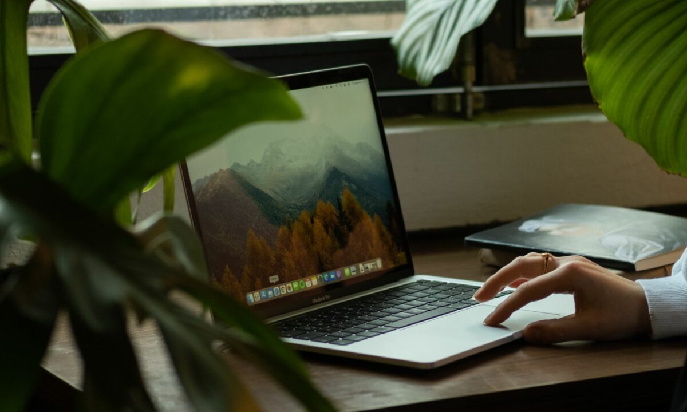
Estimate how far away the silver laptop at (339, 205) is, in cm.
123.3
